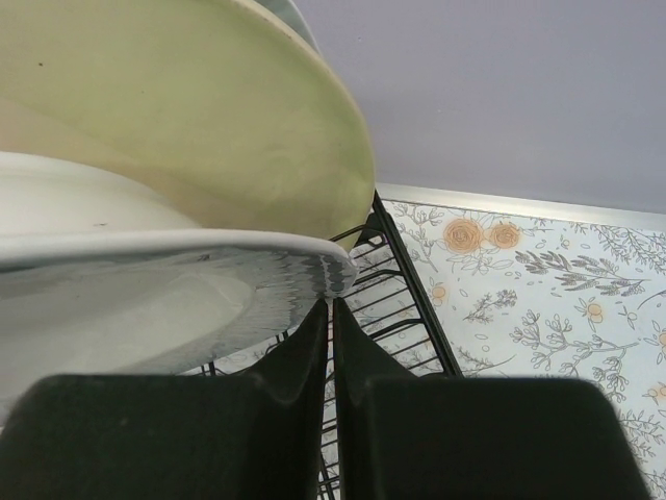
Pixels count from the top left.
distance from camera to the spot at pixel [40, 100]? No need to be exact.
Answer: The camera depth at the spot at pixel [40, 100] is 4 inches.
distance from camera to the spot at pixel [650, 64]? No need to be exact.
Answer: The camera depth at the spot at pixel [650, 64] is 11 inches.
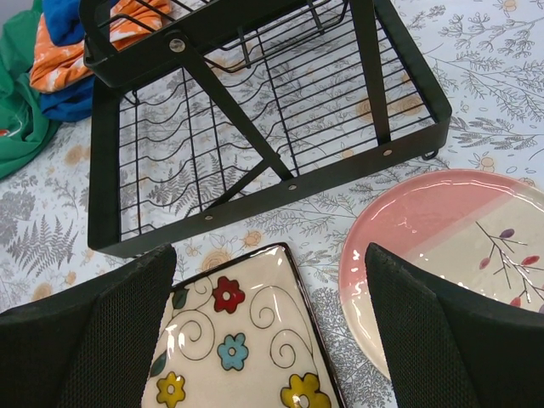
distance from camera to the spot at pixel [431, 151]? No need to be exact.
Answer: The camera depth at the spot at pixel [431, 151] is 13 inches.
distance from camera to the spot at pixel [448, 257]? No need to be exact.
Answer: The camera depth at the spot at pixel [448, 257] is 12 inches.
